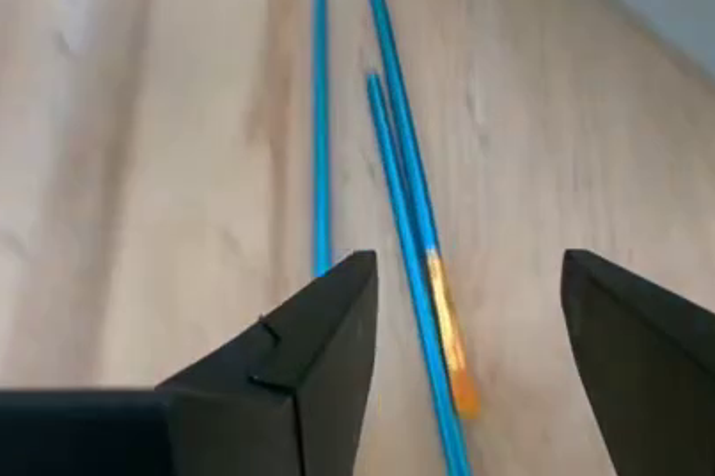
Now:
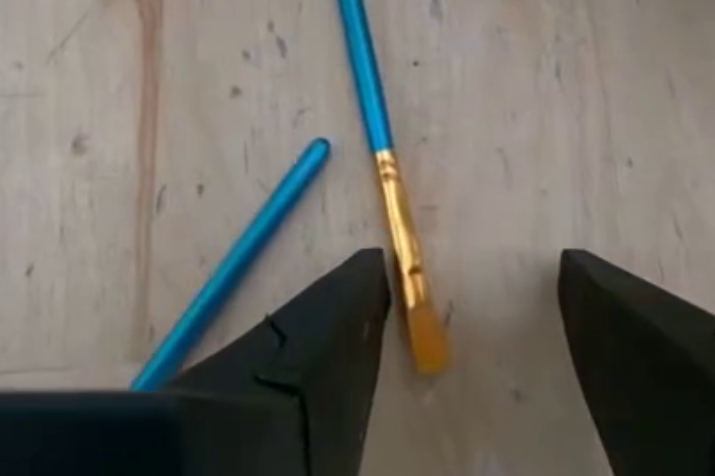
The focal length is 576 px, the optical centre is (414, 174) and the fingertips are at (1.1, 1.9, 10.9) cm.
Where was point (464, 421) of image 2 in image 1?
[504, 455]
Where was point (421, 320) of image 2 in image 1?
[460, 378]
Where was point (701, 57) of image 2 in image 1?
[687, 178]
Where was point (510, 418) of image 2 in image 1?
[540, 456]
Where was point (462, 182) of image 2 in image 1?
[498, 277]
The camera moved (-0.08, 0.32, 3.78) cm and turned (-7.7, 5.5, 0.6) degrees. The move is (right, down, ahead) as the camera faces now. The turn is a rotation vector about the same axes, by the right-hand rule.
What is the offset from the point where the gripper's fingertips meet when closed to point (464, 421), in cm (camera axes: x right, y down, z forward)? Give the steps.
Match in image 1: (504, 455)
Lens distortion: small
Corrected for the turn = (504, 455) rotated by (7.7, -5.5, -0.6) degrees = (447, 362)
Disparity in y = 362 - 421 = -59 px
Pixels from centre = 362 - 174 = 188 px
Depth = (focal length · move down - pixels from centre · move ahead) / disparity = (576 · 0.32 - 188 · 3.78) / (-59) = (184.32 - 710.64) / (-59) = -526.32 / (-59) = 8.9 cm
Right of the camera = (x - centre x) · depth / focal length = (464 - 414) · 8.9 / 576 = 0.8 cm
Down from the camera = (y - centre y) · depth / focal length = (421 - 174) · 8.9 / 576 = 3.8 cm
Offset = (right, down, depth) - fingertips = (0.8, 3.8, 8.9) - (1.1, 1.9, 10.9) = (-0.3, 1.9, -2.0) cm
Between the fingers? maybe
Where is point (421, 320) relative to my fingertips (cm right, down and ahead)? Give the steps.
Match in image 1: (460, 378)
Lens distortion: small
Corrected for the turn = (460, 378) rotated by (7.7, -5.5, -0.6) degrees = (406, 294)
Disparity in y = 294 - 320 = -26 px
Pixels from centre = 294 - 174 = 120 px
Depth = (focal length · move down - pixels from centre · move ahead) / disparity = (576 · 0.32 - 120 · 3.78) / (-26) = (184.32 - 453.6) / (-26) = -269.28 / (-26) = 10.4 cm
Right of the camera = (x - centre x) · depth / focal length = (421 - 414) · 10.4 / 576 = 0.1 cm
Down from the camera = (y - centre y) · depth / focal length = (320 - 174) · 10.4 / 576 = 2.6 cm
Offset = (right, down, depth) - fingertips = (0.1, 2.6, 10.4) - (1.1, 1.9, 10.9) = (-1.0, 0.7, -0.5) cm
Between the fingers? yes
